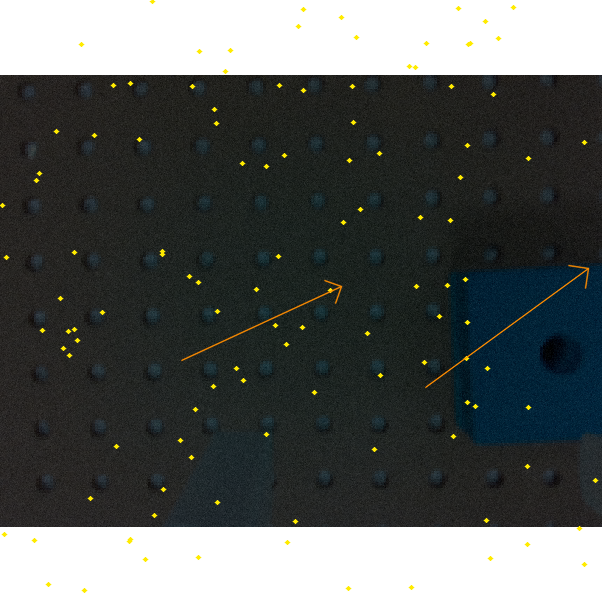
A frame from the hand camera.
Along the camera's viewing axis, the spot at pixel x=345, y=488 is 10.2 in out.
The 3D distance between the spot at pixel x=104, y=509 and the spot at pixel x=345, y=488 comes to 4.3 in.
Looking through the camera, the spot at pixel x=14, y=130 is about 10.1 in away.
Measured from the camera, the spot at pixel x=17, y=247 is 10.2 in away.
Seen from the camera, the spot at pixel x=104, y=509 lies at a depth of 10.3 in.
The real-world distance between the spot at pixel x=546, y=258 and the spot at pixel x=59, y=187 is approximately 8.5 in.
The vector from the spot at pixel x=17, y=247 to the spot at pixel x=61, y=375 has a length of 2.4 in.
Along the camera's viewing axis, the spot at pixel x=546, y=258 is 10.0 in out.
